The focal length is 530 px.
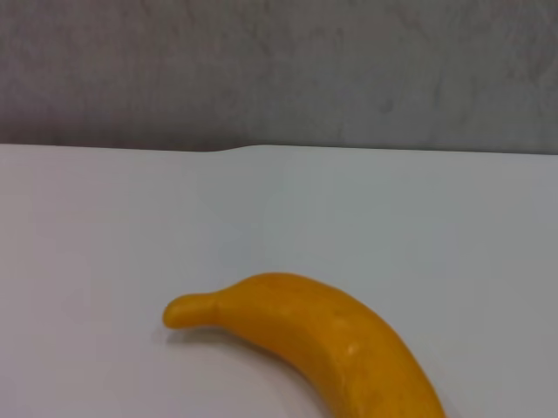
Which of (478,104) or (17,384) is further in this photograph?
(478,104)

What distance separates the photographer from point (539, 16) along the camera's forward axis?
0.438m

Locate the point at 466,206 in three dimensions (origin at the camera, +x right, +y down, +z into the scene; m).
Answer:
(0.135, -0.003, 0.395)

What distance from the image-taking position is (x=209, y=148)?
20.18 inches

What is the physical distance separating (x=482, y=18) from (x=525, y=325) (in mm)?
275

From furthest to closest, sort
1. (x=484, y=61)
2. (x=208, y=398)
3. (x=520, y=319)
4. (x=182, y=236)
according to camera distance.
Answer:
1. (x=484, y=61)
2. (x=182, y=236)
3. (x=520, y=319)
4. (x=208, y=398)

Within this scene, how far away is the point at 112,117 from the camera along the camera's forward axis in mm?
503

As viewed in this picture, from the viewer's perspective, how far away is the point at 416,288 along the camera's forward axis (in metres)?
0.302

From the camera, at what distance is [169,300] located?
0.284 meters

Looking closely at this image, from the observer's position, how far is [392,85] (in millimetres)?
474

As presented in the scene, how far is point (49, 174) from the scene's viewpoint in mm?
415

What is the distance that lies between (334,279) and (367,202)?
10.5 cm

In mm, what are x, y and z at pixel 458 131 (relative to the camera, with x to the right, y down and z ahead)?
(161, -73, 494)

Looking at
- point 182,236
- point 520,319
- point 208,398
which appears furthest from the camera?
point 182,236

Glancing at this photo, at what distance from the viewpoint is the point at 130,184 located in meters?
0.407

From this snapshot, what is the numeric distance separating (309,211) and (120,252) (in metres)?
0.133

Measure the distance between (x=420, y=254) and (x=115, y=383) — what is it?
195 mm

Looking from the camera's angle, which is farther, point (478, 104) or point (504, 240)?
point (478, 104)

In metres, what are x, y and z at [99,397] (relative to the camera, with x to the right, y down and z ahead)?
(-0.078, 0.079, 0.225)

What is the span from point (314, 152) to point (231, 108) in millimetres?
88

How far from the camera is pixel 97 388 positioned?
0.229 meters

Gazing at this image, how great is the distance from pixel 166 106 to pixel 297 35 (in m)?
0.138

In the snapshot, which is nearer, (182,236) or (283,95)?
(182,236)
